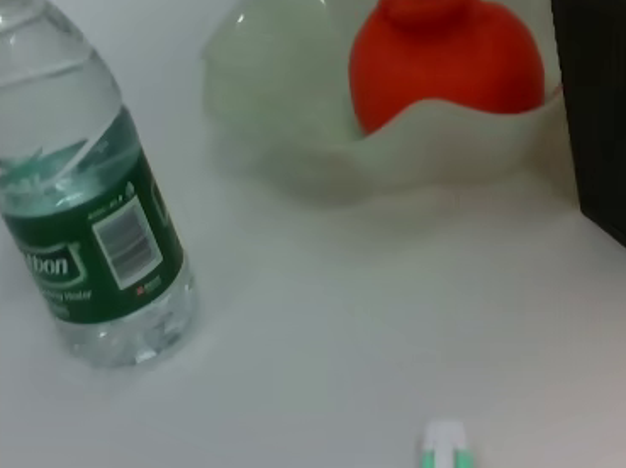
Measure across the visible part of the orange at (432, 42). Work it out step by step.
True size ≈ 7.6 cm
Opposite edges: (352, 53), (528, 29)
Size in pixels = √((528 − 352)² + (53 − 29)²) = 178 px
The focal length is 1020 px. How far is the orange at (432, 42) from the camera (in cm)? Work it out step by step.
Depth = focal length × true size ÷ size in pixels = 1020 × 7.6 ÷ 178 = 43.6 cm
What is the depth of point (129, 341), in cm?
39.8
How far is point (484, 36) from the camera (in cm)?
43.3
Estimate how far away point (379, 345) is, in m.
0.374
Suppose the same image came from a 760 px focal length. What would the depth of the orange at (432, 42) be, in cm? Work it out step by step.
Depth = focal length × true size ÷ size in pixels = 760 × 7.6 ÷ 178 = 32.4 cm
